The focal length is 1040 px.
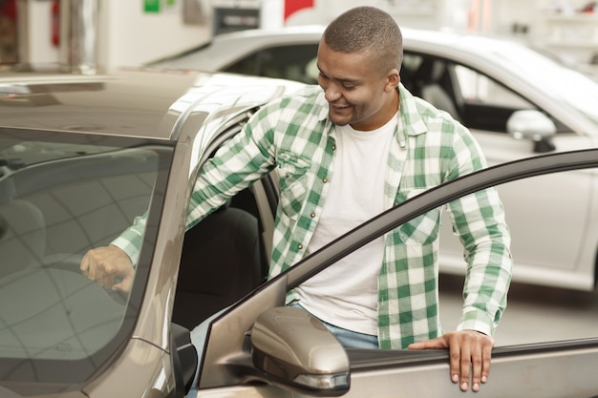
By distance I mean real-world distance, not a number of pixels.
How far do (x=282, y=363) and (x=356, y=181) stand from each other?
0.77 metres

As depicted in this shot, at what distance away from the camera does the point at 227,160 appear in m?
2.48

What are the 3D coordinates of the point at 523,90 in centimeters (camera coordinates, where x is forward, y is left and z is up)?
(543, -117, 57)

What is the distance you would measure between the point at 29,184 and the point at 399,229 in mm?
806

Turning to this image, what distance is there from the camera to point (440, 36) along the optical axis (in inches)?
229

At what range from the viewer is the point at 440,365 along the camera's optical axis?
1.92 meters

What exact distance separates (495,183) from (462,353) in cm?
33

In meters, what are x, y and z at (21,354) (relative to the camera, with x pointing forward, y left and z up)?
(1.86, 0.49, -0.28)

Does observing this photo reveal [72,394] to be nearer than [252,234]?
Yes

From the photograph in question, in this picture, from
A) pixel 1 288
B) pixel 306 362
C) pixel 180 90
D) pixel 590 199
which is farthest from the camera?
pixel 590 199

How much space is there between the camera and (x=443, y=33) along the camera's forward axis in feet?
19.4

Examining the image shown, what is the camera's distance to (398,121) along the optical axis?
243 cm

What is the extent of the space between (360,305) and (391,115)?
453 mm

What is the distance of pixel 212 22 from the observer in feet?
37.7

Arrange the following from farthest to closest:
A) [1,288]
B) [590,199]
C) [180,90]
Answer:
1. [590,199]
2. [180,90]
3. [1,288]

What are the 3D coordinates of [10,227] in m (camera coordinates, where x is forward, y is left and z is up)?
(2.19, 0.61, -0.06)

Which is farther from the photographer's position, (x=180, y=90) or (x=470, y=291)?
(x=180, y=90)

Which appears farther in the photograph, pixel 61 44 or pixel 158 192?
pixel 61 44

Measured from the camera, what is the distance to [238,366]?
1854mm

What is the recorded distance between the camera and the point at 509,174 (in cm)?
202

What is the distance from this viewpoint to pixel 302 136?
248 cm

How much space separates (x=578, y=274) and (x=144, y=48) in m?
7.40

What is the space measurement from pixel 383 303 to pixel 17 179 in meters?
0.85
